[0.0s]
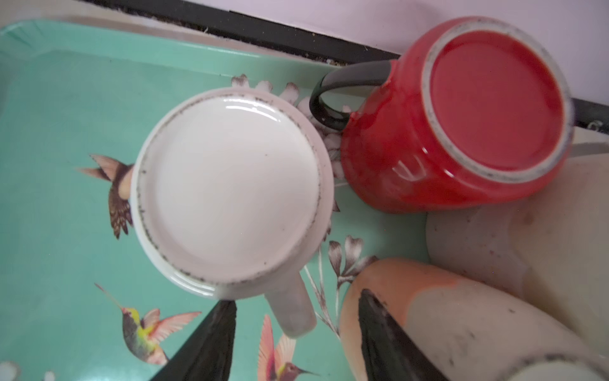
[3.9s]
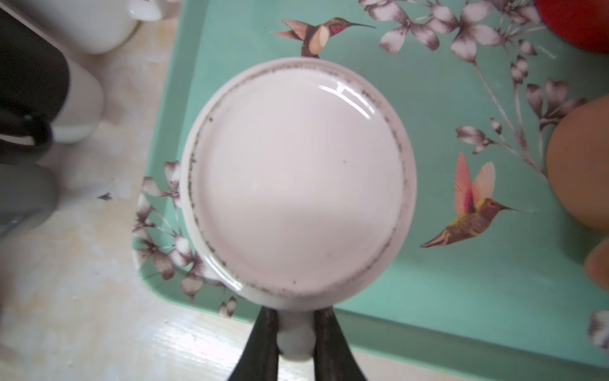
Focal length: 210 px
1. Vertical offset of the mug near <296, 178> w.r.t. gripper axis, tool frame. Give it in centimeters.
Up by 5.5 cm
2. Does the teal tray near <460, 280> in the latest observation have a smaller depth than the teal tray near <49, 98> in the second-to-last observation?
Yes
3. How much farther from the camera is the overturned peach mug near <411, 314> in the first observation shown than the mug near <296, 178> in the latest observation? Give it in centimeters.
2.2 cm
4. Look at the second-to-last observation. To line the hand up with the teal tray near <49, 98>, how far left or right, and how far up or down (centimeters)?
Left by 18.9 cm, up by 6.6 cm
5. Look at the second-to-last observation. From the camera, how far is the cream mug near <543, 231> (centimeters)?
Around 9.2 cm
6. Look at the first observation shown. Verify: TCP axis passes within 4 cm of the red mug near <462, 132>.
No
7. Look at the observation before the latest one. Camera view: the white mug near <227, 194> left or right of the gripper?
Left
